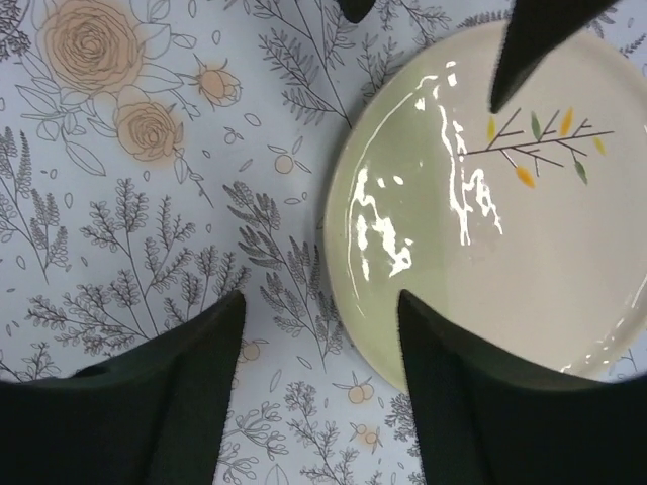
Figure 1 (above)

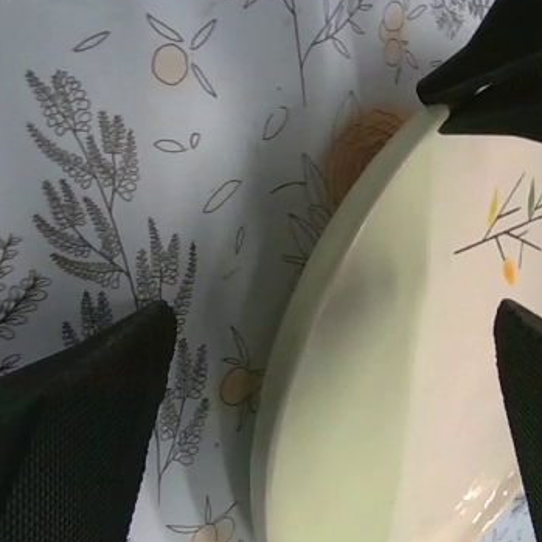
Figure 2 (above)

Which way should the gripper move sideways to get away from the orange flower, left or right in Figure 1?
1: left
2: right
2

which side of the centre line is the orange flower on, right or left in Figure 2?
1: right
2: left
1

